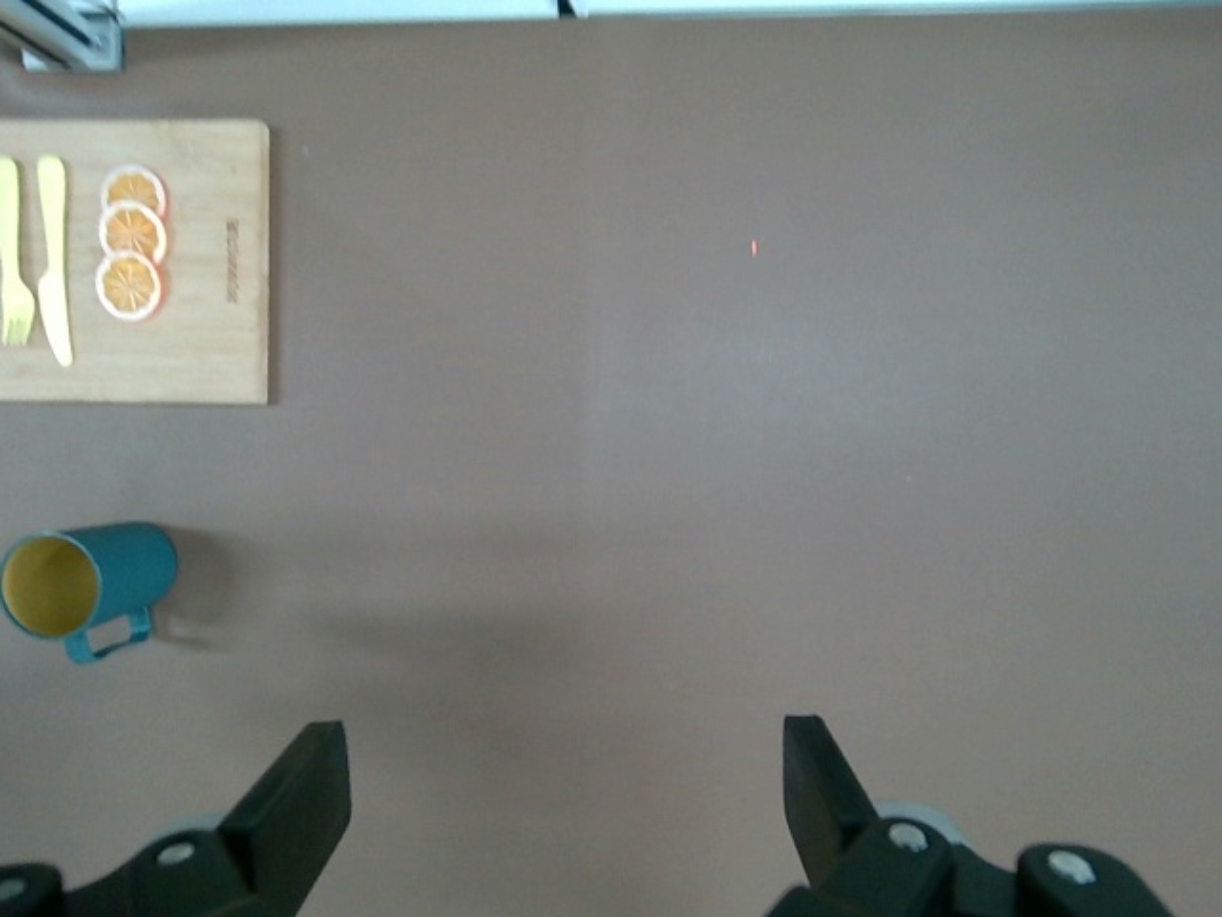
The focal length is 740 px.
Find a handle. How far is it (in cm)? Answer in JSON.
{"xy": [52, 180], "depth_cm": 61.2}
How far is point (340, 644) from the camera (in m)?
0.637
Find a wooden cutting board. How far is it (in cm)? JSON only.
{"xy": [197, 352], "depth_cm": 61.7}
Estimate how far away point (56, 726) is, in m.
0.653
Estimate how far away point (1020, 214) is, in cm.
59.6
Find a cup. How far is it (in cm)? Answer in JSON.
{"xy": [69, 581], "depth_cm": 59.5}
